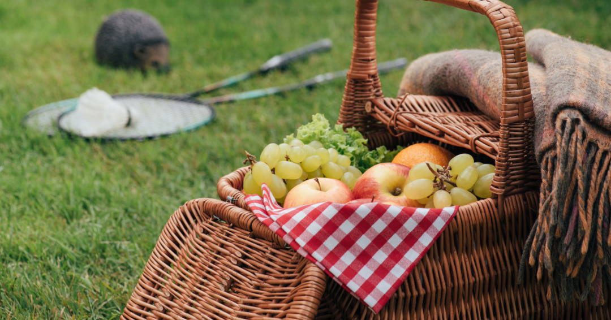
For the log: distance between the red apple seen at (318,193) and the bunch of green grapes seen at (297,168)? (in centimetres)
around 5.9 centimeters
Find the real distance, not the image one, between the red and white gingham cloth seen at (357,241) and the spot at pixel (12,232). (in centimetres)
around 59.7 centimeters
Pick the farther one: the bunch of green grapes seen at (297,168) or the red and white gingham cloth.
the bunch of green grapes
